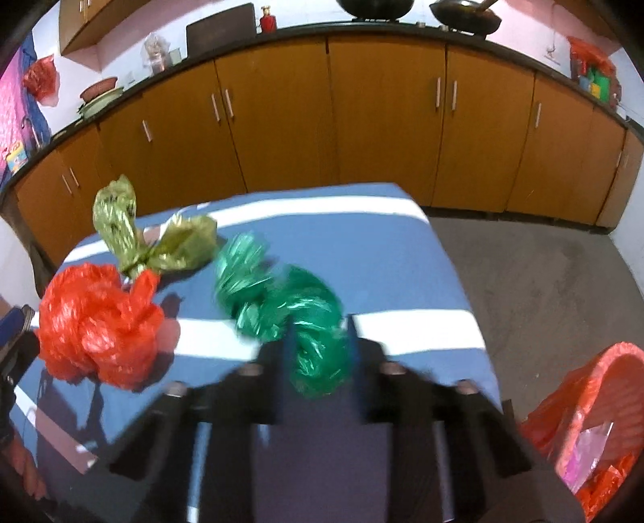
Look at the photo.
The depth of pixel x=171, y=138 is 785 millimeters.
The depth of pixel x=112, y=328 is 100 millimeters.
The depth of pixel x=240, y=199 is 263 millimeters.
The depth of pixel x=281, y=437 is 104 millimeters.
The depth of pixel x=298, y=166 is 866 millimeters.
